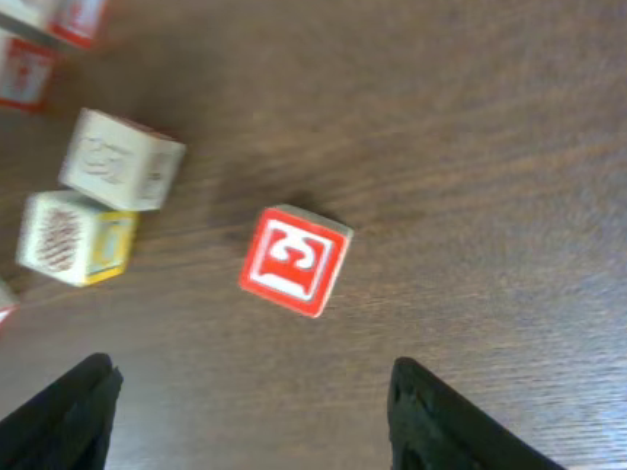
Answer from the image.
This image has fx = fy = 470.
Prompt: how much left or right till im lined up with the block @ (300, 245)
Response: Right 17 millimeters

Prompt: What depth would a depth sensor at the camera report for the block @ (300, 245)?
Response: 160 millimeters

